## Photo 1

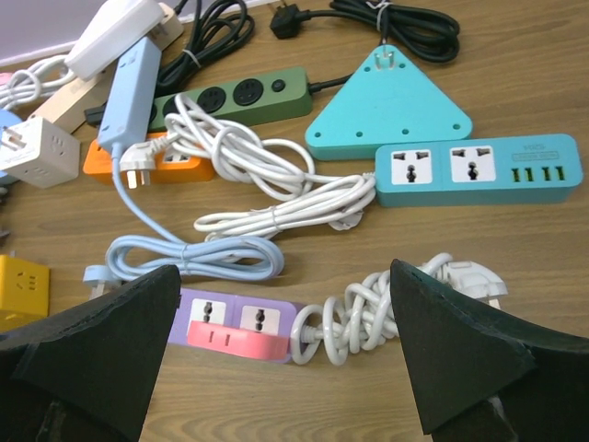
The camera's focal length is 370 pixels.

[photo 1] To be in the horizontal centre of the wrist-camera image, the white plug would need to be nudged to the right.
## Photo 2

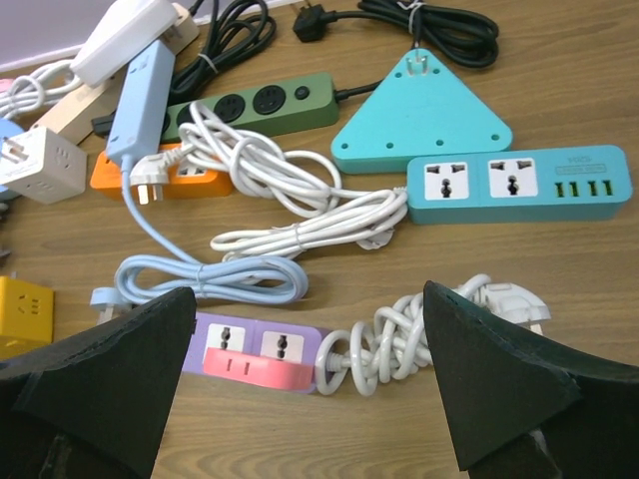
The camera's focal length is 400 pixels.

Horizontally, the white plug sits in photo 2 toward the left.
